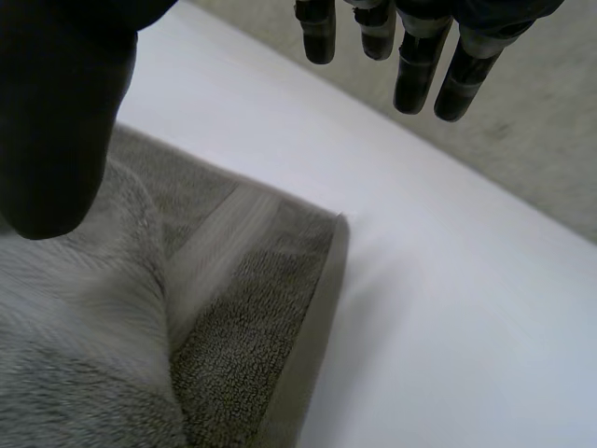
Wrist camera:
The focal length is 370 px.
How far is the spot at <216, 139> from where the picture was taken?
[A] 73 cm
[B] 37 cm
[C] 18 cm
[B]
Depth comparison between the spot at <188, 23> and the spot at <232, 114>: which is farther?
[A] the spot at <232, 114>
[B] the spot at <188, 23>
[B]
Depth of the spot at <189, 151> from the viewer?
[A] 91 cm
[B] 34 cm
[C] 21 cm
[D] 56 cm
[B]
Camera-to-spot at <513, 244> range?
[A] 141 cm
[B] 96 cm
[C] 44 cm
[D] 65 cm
[C]
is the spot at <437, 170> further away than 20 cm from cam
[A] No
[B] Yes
[B]
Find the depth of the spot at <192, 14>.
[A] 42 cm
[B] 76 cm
[B]
